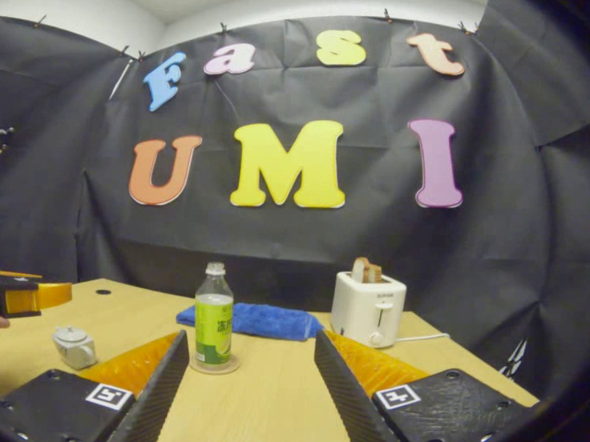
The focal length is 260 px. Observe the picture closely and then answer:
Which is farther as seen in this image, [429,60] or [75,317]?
[429,60]

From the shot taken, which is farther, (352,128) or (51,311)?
(352,128)

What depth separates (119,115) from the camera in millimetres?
951

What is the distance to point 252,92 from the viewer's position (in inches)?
33.36

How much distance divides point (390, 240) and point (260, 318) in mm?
419

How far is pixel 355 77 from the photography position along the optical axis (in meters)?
0.784

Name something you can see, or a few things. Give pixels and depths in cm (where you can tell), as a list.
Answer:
- green-labelled water bottle (213, 318)
- blue towel (252, 321): 56.4 cm
- teapot (75, 345): 23.0 cm
- white toaster (368, 307): 46.5 cm

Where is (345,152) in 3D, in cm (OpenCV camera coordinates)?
(15.8, -23.1, 73.8)

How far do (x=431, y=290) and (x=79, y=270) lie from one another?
1.366 m

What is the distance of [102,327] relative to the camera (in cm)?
41.4

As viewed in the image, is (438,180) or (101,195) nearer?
(438,180)

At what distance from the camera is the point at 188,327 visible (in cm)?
53.6

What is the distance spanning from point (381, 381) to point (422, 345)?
20.57 inches

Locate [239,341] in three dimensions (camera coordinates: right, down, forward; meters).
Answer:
(-0.114, 0.303, 0.499)

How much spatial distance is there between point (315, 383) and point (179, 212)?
0.721m

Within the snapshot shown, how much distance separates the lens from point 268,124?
2.643ft

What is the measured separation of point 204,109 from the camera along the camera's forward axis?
2.883 ft

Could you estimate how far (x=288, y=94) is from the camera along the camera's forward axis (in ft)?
2.693
